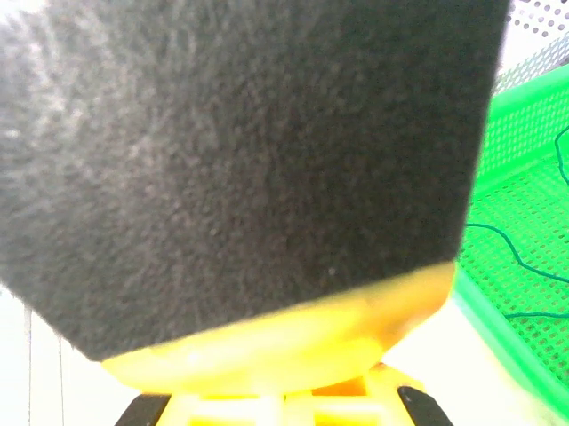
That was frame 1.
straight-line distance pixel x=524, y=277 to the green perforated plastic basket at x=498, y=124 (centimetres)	14.9
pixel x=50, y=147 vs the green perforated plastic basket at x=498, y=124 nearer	pixel x=50, y=147
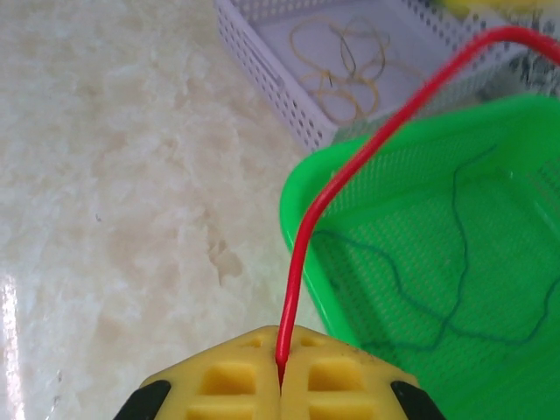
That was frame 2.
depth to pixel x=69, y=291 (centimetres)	29.4
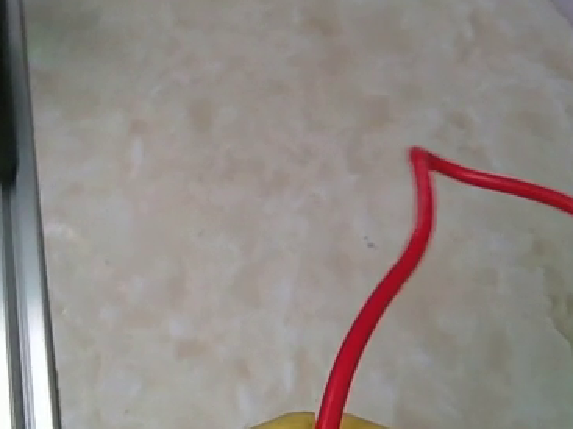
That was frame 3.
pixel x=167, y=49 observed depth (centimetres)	40.4
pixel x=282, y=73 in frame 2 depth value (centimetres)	34.1
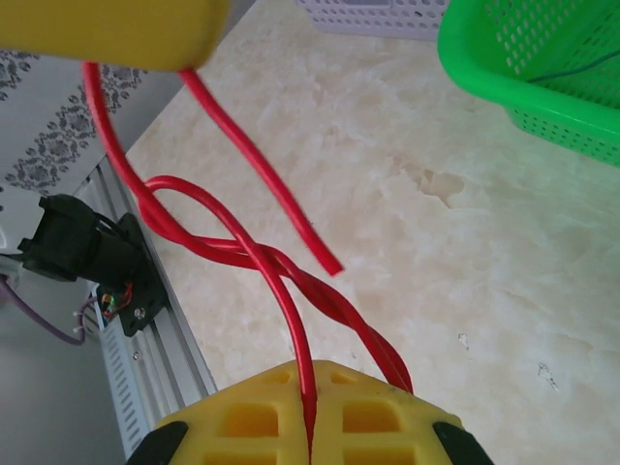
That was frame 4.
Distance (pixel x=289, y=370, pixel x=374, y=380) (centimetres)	1.9
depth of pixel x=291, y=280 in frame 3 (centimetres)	33.8
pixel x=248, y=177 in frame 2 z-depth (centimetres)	37.7
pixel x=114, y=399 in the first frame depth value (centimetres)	31.0
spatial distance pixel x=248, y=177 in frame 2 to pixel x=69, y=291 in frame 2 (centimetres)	20.0
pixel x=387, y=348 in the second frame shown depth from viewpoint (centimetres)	31.5
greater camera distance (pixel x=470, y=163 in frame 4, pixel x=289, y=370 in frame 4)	pixel x=470, y=163 in frame 4
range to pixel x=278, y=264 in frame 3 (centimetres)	34.2
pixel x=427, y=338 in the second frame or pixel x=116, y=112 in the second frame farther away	pixel x=116, y=112 in the second frame
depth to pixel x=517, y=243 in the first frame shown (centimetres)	34.7
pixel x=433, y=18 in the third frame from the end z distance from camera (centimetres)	51.7
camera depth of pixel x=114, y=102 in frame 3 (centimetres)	38.3
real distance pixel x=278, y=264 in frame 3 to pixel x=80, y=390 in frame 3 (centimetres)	11.9
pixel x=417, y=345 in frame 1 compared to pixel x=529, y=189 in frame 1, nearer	pixel x=417, y=345 in frame 1
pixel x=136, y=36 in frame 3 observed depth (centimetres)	40.7
